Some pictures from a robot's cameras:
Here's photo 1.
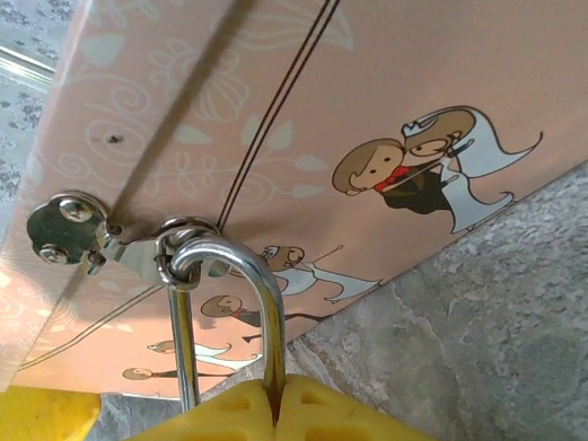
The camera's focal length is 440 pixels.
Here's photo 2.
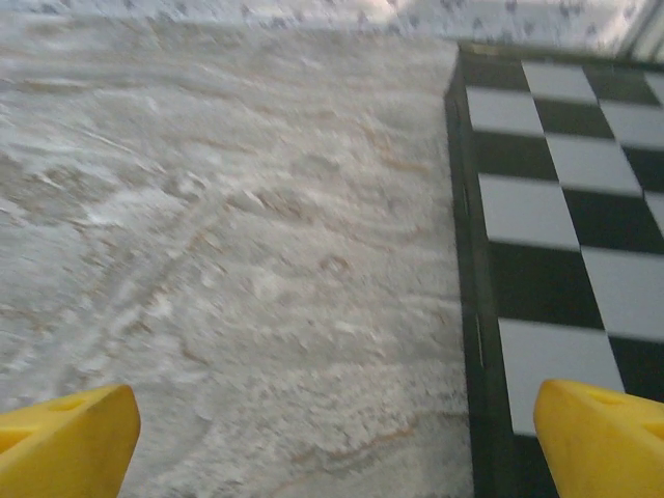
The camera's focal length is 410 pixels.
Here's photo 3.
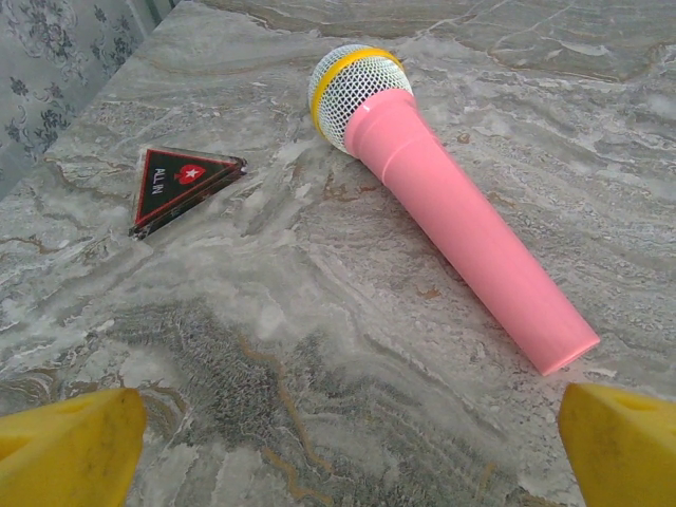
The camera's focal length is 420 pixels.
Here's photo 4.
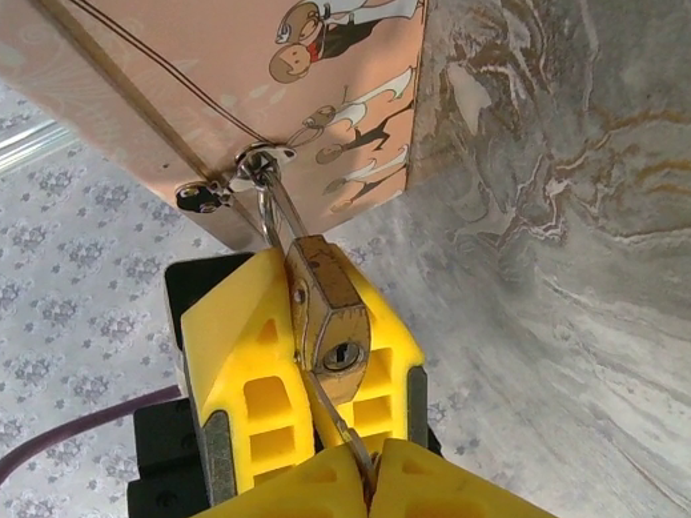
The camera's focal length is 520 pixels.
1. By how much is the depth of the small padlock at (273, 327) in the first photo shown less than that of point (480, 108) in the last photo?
47 millimetres.
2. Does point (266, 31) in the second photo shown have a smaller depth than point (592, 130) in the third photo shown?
No.
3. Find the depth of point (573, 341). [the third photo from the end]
146 millimetres.
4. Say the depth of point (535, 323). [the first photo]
83 millimetres.
